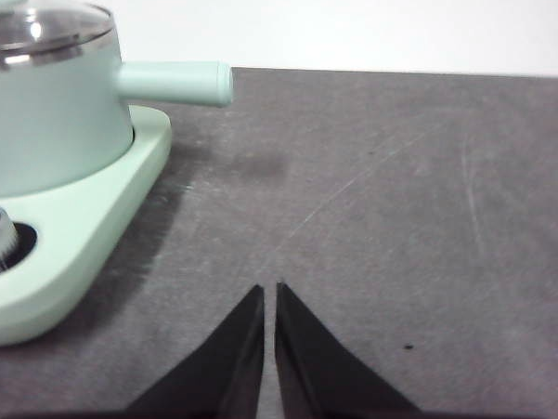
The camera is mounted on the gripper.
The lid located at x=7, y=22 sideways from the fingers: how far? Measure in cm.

16.0 cm left.

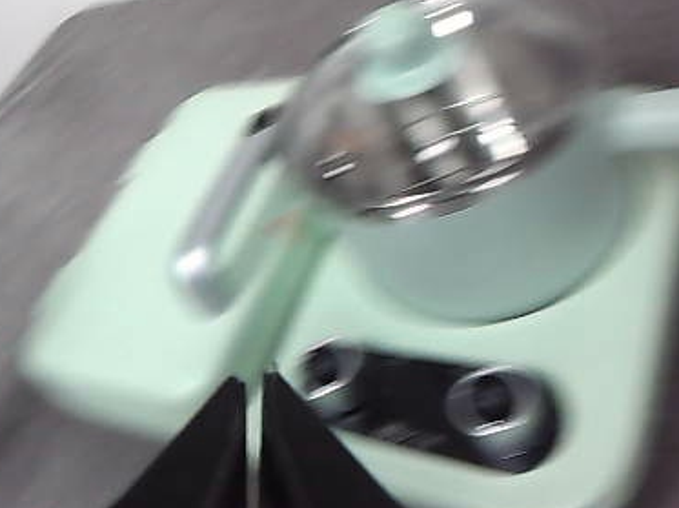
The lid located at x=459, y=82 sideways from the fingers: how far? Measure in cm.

9.4 cm right.

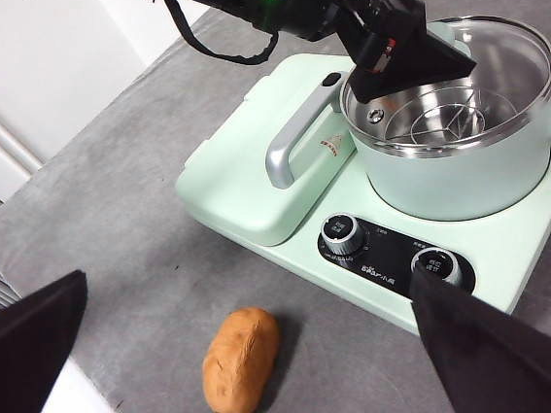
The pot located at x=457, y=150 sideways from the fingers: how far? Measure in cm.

14.5 cm right.

